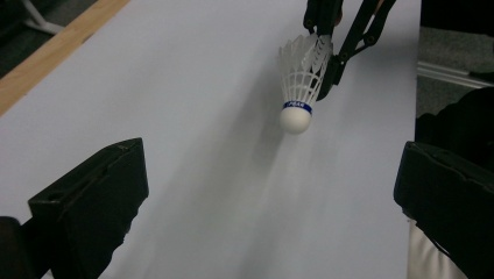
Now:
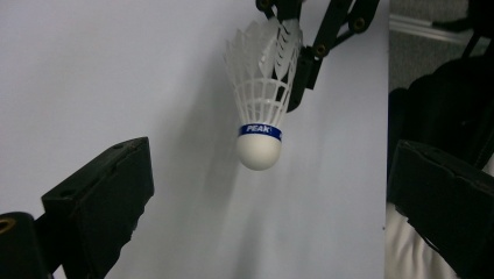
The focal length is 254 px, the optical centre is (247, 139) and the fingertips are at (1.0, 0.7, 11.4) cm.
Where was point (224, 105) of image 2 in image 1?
[269, 101]
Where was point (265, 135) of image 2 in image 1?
[301, 109]
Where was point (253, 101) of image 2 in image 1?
[295, 87]
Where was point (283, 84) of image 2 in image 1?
[316, 77]
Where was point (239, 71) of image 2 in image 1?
[287, 67]
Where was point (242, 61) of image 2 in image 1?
[290, 60]
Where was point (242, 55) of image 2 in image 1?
[290, 57]
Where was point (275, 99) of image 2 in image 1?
[310, 86]
